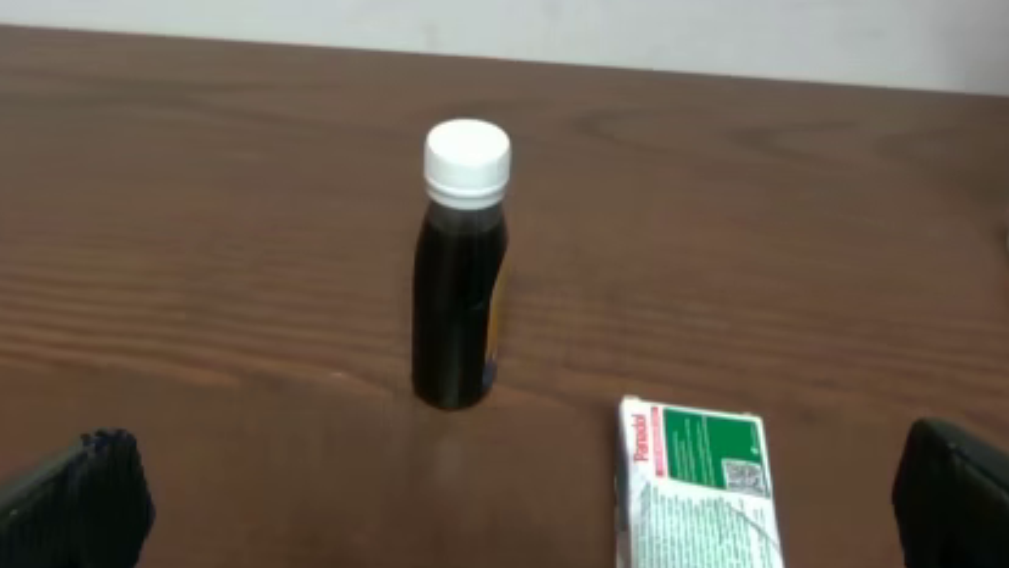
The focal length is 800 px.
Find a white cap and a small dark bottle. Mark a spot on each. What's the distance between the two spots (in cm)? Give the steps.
White cap: at (466, 142), depth ≈ 27.1 cm
Small dark bottle: at (461, 247), depth ≈ 28.0 cm
Gap in the image plane ≈ 3.6 cm
Depth gap = 28.0 − 27.1 = 0.9 cm
Distance = √(gap in the image plane² + depth gap²) = √(3.6² + 0.9²) = 3.7 cm
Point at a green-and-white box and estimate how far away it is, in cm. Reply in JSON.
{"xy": [700, 561], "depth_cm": 23.2}
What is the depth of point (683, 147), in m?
0.520
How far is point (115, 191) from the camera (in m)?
0.439
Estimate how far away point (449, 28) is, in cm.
61.2
